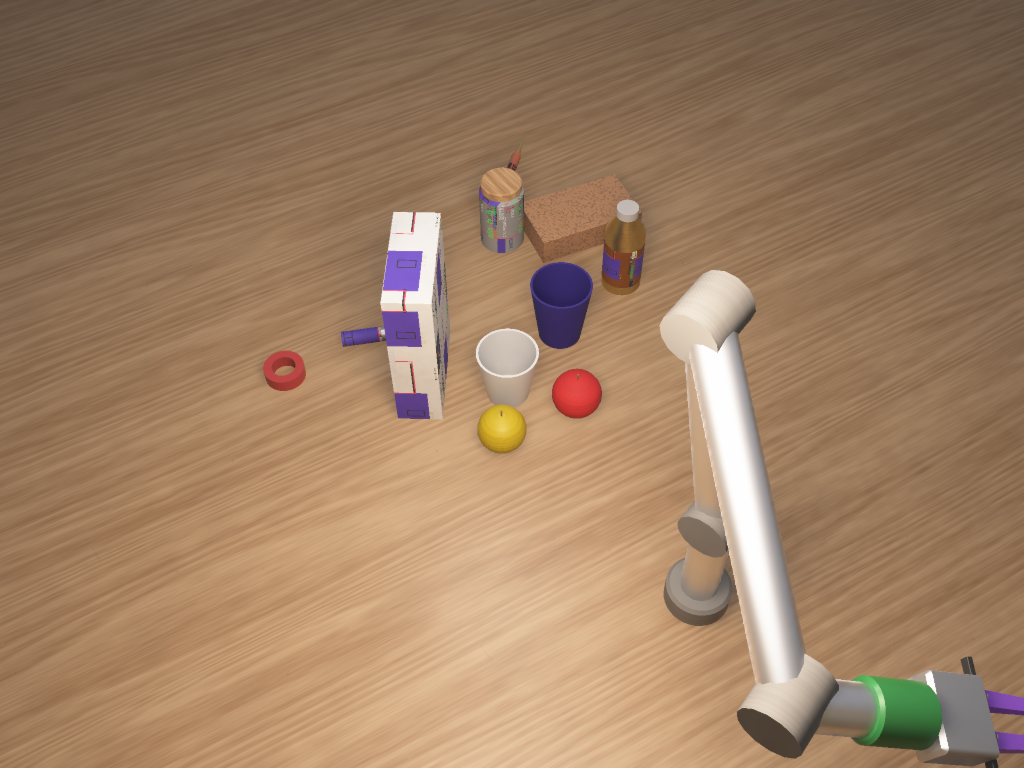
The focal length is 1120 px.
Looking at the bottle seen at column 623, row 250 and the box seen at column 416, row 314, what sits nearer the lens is the box.
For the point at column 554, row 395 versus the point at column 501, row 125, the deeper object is the point at column 501, row 125.
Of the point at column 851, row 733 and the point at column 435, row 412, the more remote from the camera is the point at column 435, row 412.
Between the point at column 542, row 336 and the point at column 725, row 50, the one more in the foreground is the point at column 542, row 336.
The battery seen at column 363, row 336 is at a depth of 1.54 metres.
